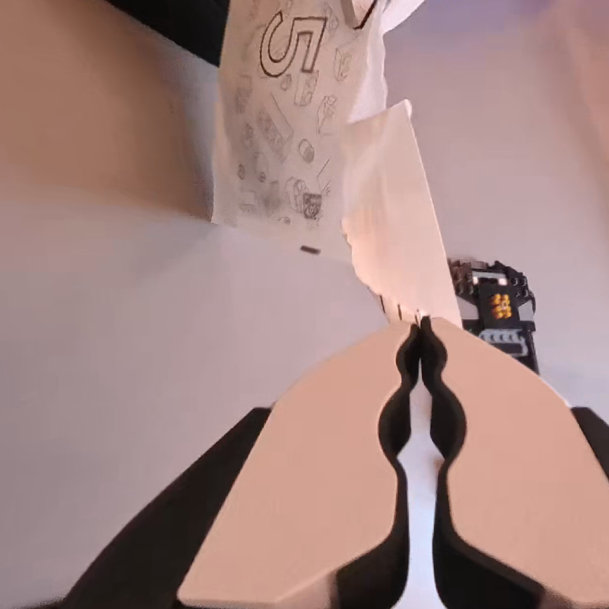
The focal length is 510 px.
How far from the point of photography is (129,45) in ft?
1.08

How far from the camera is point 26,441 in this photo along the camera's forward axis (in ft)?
0.82

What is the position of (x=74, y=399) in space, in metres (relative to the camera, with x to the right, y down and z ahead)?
(-0.097, 0.046, 0.260)

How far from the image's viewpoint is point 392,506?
7.2cm

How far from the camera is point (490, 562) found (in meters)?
0.06

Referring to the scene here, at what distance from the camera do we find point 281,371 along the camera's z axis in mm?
291

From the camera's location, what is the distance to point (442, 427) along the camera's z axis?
97 mm

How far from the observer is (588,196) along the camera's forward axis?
1.401ft

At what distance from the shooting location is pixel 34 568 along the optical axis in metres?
0.23

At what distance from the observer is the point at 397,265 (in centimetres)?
15.5
